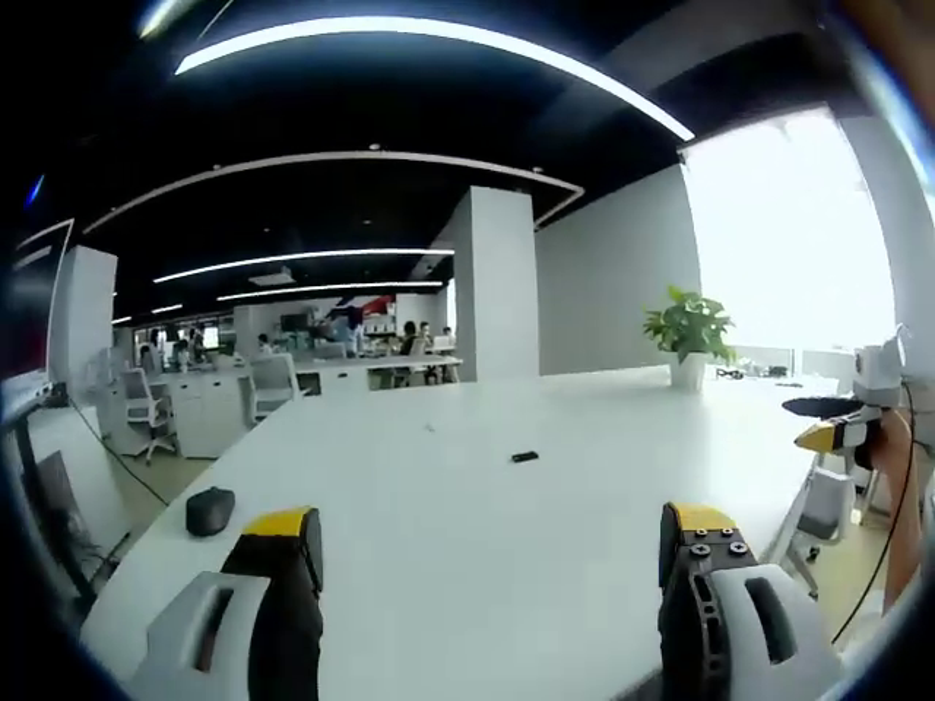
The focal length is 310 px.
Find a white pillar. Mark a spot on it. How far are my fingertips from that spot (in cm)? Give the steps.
Where the fingertips would meet: at (474, 486), depth ≈ 12.4 cm
White pillar: at (491, 232), depth ≈ 312.3 cm
Ahead = object depth − fingertip depth = 312.3 − 12.4 = 299.9 cm
Right of the fingertips ≈ 11.8 cm
Down from the fingertips ≈ -150.1 cm
Distance = √(ahead² + right² + down²) = √(299.9² + 11.8² + (-150.1)²) = 335.6 cm
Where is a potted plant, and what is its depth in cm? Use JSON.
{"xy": [690, 329], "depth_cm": 87.4}
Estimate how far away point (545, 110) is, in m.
1.813
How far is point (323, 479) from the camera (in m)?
0.363
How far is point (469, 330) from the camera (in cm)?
328.9
